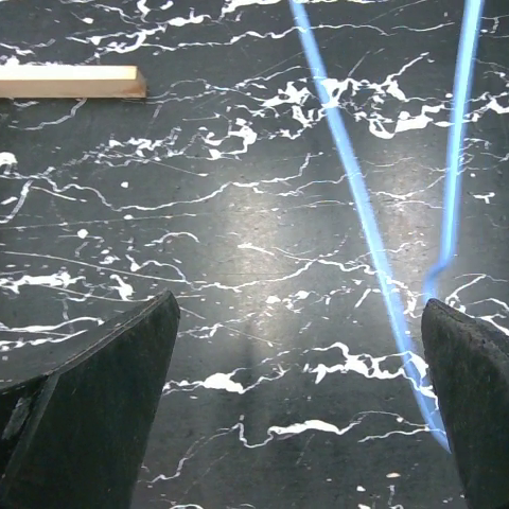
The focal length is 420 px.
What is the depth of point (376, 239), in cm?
31.9
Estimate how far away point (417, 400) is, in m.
0.296
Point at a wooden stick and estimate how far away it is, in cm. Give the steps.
Position in the image: (17, 82)
Edges: (58, 96), (59, 64)
Size in pixels = √((59 - 58)² + (96 - 64)²) = 32 px
Real size ≈ 2.5 cm
Distance = focal length × real size / size in pixels = 420 × 2.5 / 32 = 32.8 cm
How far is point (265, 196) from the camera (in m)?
0.324
